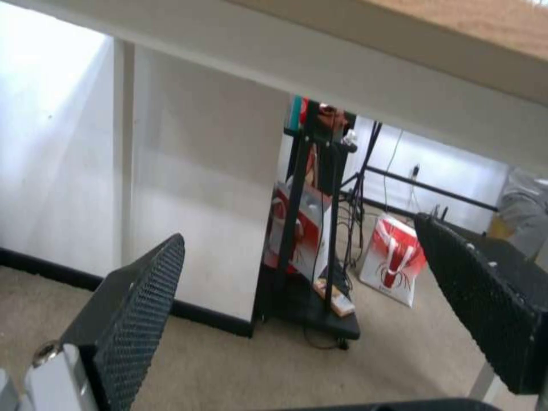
Of the surface at <72, 272> and the surface at <358, 253>, the shallower in depth is the surface at <72, 272>.
Of the surface at <52, 129> and the surface at <463, 373>, the shallower in depth is the surface at <52, 129>.
Of the surface at <218, 282> and the surface at <487, 294>, the shallower in depth is the surface at <487, 294>.
